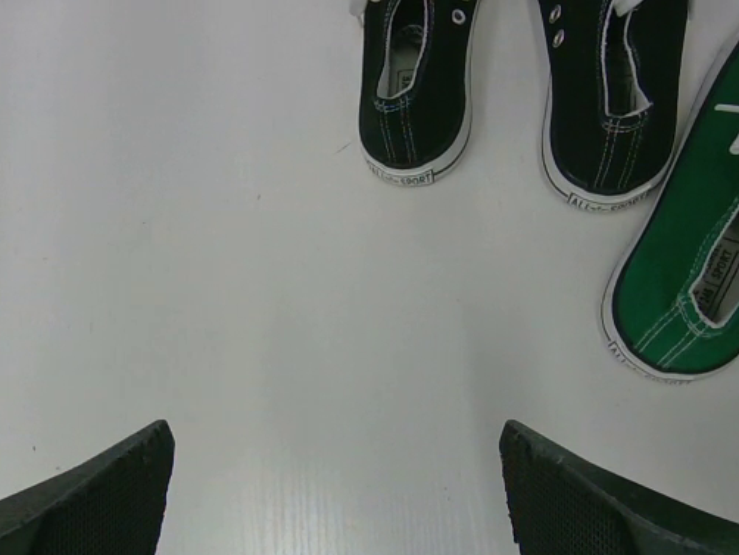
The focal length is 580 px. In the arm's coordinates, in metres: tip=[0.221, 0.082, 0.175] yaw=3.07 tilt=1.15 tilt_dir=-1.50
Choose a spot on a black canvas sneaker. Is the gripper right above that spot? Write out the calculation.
Black canvas sneaker: at (616, 49)
Where the gripper would land: (426, 472)
Gap right in the image: about 0.107 m
Gap up in the image: about 0.189 m
Image right, in the arm's axes = (cos(yaw), sin(yaw)) = (cos(3.07), sin(3.07)) = (-0.997, 0.072)
Image up, in the arm's axes = (-sin(yaw), cos(yaw)) = (-0.072, -0.997)
Move = gap right * image right + gap up * image up = 0.107 * (-0.997, 0.072) + 0.189 * (-0.072, -0.997) = (-0.120, -0.181) m
Target = tip + move = (0.221, 0.082) + (-0.120, -0.181) = (0.101, -0.099) m
Distance to move = sqrt((-0.120)^2 + (-0.181)^2) = 0.217 m
Lined up (within 0.02 m)? 0.217 >= 0.02, so no
